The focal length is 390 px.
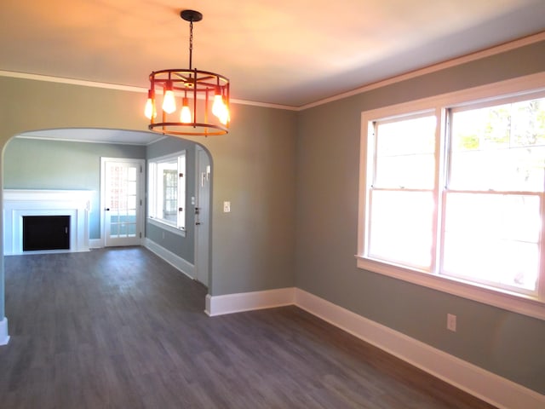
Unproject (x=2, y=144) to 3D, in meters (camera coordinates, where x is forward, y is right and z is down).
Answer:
(3.51, -2.41, -0.54)

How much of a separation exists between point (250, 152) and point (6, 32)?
2622 mm

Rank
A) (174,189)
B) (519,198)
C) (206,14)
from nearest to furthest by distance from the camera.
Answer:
(206,14) < (519,198) < (174,189)

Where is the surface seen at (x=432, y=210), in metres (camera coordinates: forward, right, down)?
(3.25, 1.32, 0.05)

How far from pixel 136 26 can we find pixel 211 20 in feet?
1.68

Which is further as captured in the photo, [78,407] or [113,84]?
[113,84]

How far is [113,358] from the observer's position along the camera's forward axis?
11.2 ft

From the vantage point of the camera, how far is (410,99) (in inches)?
134

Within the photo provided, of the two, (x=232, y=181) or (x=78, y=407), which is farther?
(x=232, y=181)

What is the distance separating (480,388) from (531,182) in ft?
4.95

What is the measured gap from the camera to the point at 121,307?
478cm

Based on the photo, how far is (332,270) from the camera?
435 centimetres

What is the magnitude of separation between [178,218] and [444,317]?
5.05 metres

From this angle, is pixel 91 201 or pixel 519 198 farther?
pixel 91 201

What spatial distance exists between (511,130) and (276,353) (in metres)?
2.61

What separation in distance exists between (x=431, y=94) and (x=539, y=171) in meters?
1.05

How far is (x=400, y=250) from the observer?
3584mm

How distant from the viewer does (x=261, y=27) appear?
2.48m

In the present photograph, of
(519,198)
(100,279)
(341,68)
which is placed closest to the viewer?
(519,198)

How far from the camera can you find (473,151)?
2982 millimetres

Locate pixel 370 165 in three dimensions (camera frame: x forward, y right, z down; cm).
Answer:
(384, 95, -38)

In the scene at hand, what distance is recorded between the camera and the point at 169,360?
339 cm

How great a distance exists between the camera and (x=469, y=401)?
2.77m
